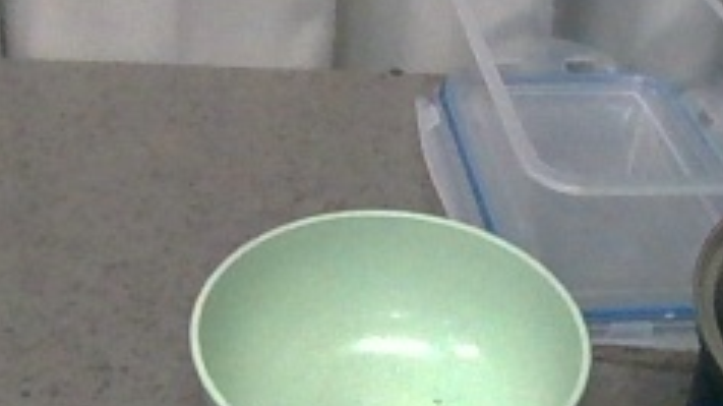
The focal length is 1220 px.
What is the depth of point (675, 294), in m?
0.497
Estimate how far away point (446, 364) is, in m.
0.469
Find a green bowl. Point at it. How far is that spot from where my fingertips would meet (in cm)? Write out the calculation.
Where the fingertips would meet: pixel (358, 394), depth ≈ 10.0 cm
Green bowl: pixel (388, 358), depth ≈ 47.5 cm
Ahead = object depth − fingertip depth = 47.5 − 10.0 = 37.5 cm
Right of the fingertips ≈ 4.1 cm
Down from the fingertips ≈ 7.0 cm
Straight-line distance = √(ahead² + right² + down²) = √(37.5² + 4.1² + 7.0²) = 38.4 cm
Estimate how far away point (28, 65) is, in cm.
70.5
